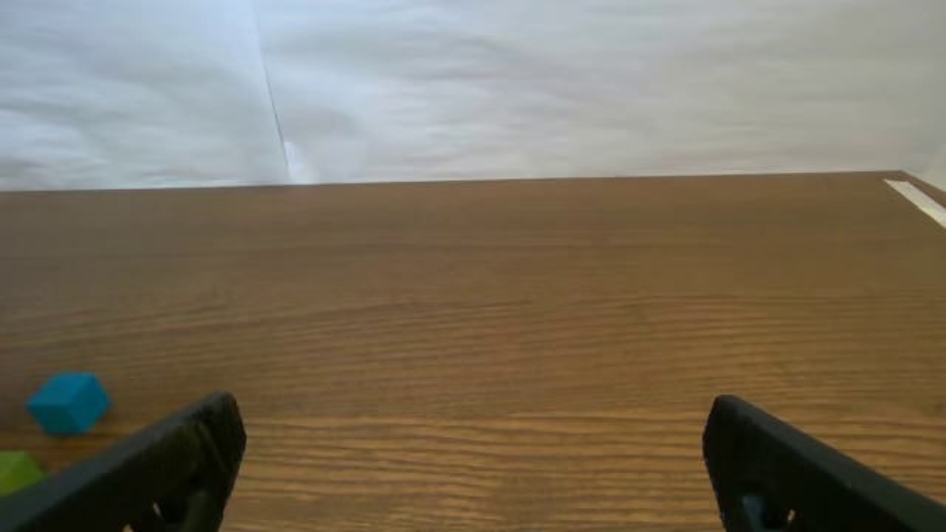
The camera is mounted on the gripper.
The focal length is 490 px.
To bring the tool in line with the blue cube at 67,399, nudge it left.
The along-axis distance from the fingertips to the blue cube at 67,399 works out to 14.6 centimeters.
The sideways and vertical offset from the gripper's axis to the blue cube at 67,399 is 25.3 centimeters left and 13.7 centimeters down.
